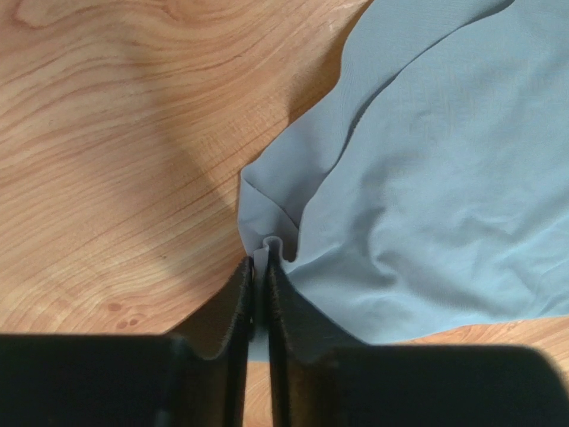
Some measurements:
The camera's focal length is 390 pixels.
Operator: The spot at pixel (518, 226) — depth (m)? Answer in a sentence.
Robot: From where the picture was taken, the spot at pixel (518, 226) is about 0.166 m away.
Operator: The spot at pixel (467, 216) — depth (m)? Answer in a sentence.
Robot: From where the picture was taken, the spot at pixel (467, 216) is about 0.160 m away.
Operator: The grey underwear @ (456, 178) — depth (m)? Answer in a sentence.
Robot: From where the picture was taken, the grey underwear @ (456, 178) is about 0.150 m away.
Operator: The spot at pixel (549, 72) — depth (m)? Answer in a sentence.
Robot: From where the picture was taken, the spot at pixel (549, 72) is about 0.135 m away.
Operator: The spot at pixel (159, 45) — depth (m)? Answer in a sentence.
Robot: From where the picture was taken, the spot at pixel (159, 45) is about 0.113 m away.
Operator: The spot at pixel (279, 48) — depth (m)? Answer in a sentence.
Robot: From where the picture was taken, the spot at pixel (279, 48) is about 0.119 m away.
